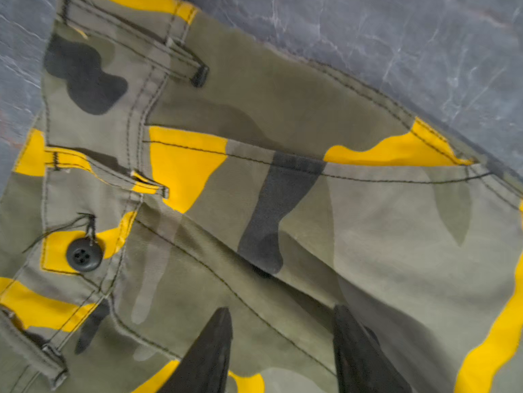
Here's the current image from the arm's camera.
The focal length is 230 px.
Operator: If this image were rotated 180 degrees, which side of the gripper would the button located at x=84, y=250 be on, left or right?
Robot: right
Operator: With pixel x growing to the right, is the button located at x=84, y=250's x-coordinate smaller or larger than the gripper's in the camera image?
Robot: smaller
